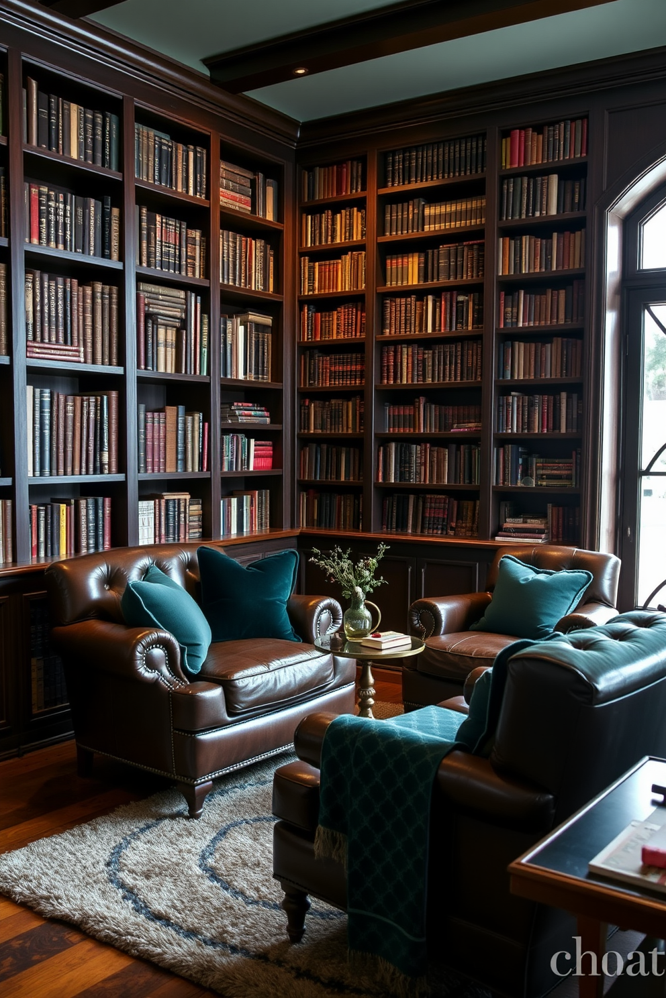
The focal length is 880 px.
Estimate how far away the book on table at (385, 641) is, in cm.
365.8
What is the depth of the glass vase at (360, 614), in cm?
378.1
